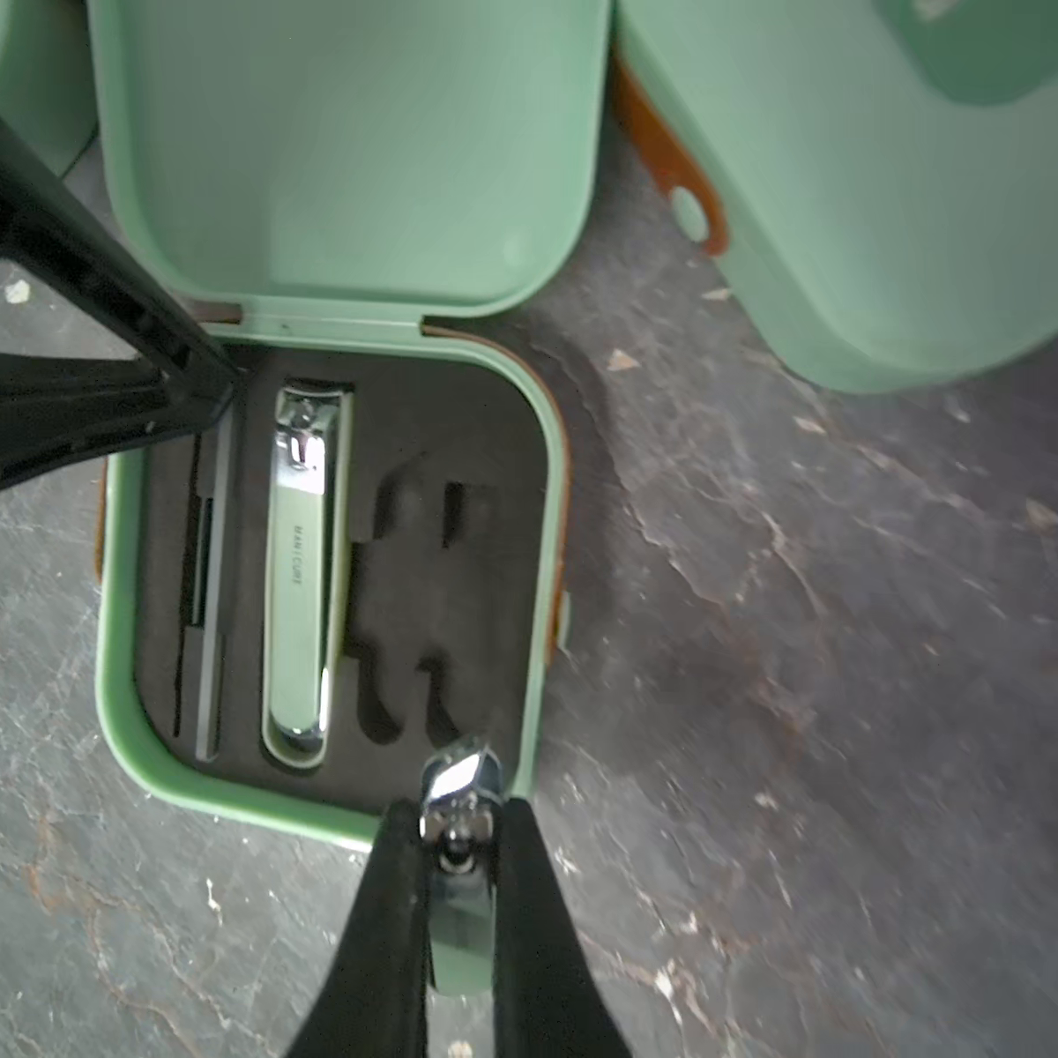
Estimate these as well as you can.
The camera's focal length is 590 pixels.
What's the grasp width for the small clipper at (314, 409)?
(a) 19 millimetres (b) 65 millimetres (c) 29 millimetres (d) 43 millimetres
a
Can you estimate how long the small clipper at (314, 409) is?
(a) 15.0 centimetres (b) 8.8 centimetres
b
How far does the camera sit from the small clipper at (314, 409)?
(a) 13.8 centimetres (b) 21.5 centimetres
a
